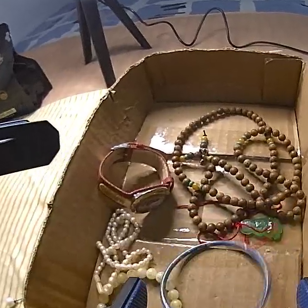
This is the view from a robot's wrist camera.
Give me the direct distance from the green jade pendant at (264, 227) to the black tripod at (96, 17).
That's roughly 34.0 cm.
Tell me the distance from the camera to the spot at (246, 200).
Close to 20.2 cm.
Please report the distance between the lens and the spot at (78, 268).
18.6 cm, roughly.
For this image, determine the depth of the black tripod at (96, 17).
Around 35.3 cm.
